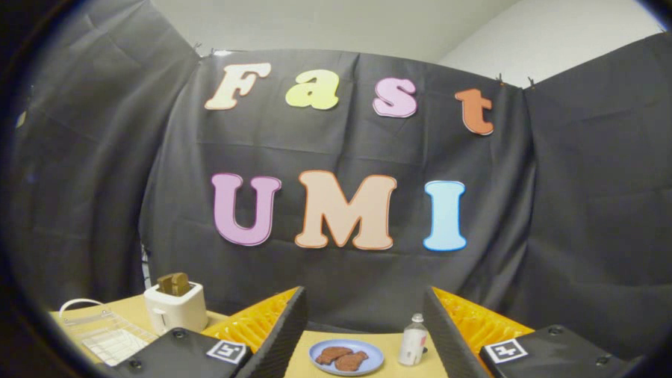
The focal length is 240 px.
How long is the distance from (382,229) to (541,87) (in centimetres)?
106.9

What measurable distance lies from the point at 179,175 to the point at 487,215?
1.267m

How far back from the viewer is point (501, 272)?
733mm

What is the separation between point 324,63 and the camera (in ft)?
3.437

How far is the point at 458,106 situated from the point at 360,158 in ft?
1.772

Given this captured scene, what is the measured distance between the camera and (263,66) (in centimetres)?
104.5

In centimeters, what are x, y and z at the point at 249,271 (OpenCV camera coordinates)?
(-34.0, 35.0, 84.2)

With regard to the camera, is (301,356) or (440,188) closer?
(301,356)

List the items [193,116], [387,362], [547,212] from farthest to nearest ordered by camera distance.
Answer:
1. [193,116]
2. [547,212]
3. [387,362]

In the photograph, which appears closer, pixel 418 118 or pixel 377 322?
pixel 377 322

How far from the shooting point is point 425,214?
2.798ft

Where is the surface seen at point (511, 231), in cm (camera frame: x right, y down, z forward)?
(67.6, 19.2, 76.1)

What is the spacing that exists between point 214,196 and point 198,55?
928 mm

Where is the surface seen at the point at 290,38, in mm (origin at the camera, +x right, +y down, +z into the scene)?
(-445, -1463, 1694)

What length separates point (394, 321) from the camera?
2.434 feet

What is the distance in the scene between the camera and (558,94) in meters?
0.644

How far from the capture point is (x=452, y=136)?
2.999 feet

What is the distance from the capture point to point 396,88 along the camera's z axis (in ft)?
3.263

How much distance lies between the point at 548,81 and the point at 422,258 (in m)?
1.093

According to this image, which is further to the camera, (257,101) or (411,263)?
(257,101)

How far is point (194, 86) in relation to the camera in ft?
3.194

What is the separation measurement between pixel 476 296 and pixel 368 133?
85.9 centimetres

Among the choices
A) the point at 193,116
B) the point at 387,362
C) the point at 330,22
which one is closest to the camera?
the point at 387,362
